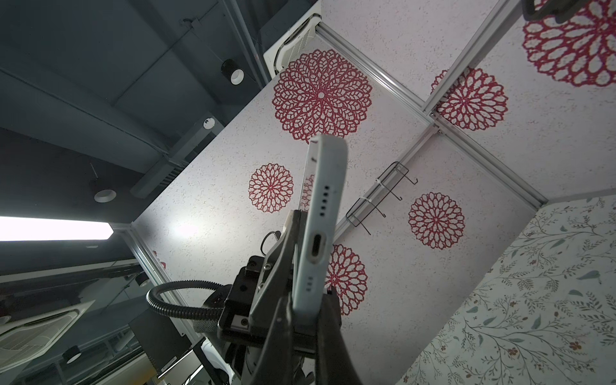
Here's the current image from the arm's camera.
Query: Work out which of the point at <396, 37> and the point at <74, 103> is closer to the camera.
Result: The point at <396, 37>, it seems.
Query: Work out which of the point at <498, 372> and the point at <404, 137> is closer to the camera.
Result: The point at <498, 372>, it seems.
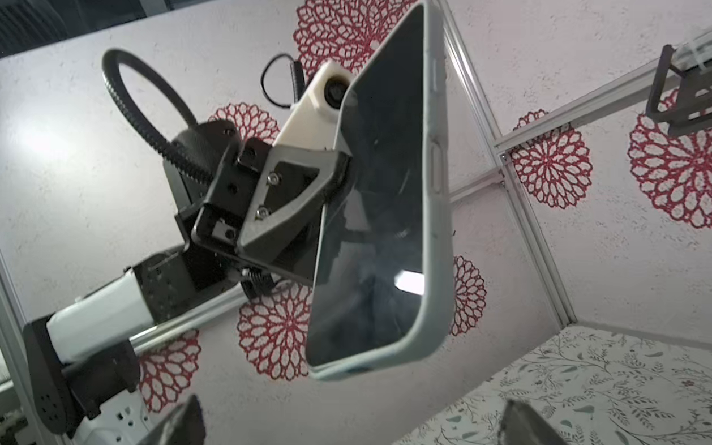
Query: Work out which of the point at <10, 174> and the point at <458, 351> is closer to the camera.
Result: The point at <10, 174>, it seems.
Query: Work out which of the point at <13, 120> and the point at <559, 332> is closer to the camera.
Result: The point at <13, 120>, it seems.
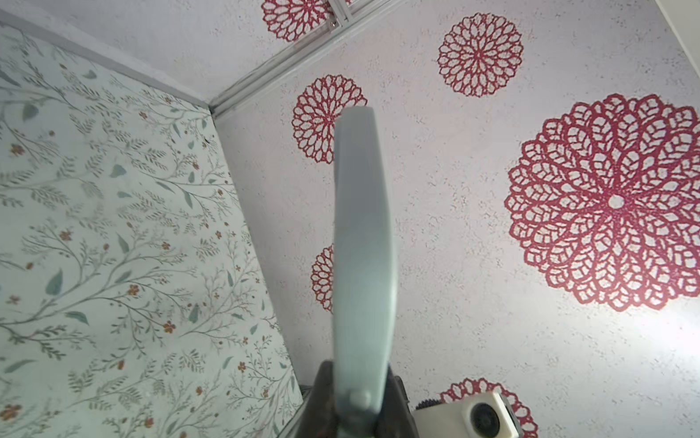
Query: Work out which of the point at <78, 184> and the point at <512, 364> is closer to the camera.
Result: The point at <78, 184>, it seems.
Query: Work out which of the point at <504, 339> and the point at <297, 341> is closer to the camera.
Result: The point at <504, 339>, it seems.
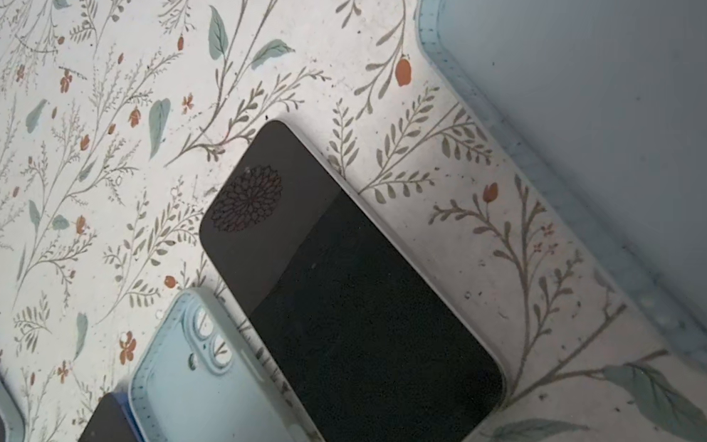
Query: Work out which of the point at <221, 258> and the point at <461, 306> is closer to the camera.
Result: The point at <461, 306>, it seems.
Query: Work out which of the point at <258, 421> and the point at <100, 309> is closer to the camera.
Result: The point at <258, 421>, it seems.
